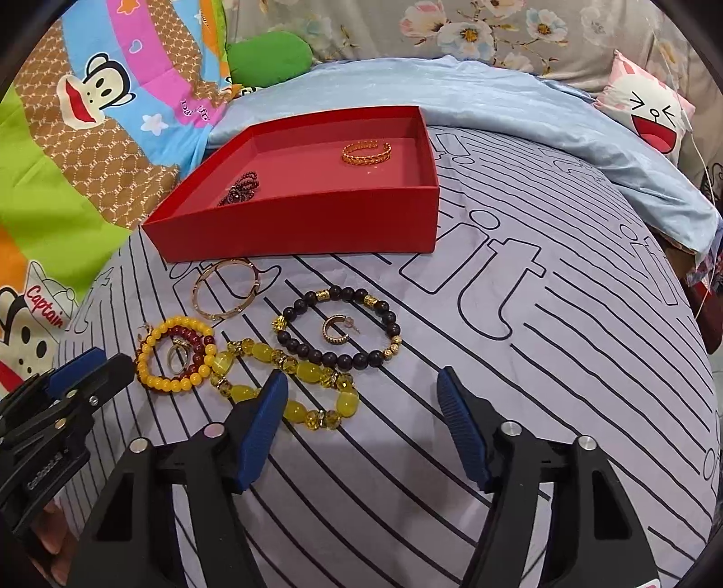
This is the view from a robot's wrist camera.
estimated depth of pixel 539,424 - 0.110 meters
farther of pixel 373,388 and pixel 363,133 - pixel 363,133
pixel 317,200 observed depth - 0.153 meters
pixel 362,148-pixel 345,315 closer to camera - pixel 345,315
camera-to-pixel 421,105 distance - 0.333 meters
pixel 317,200 → pixel 345,315 length - 0.069 meters
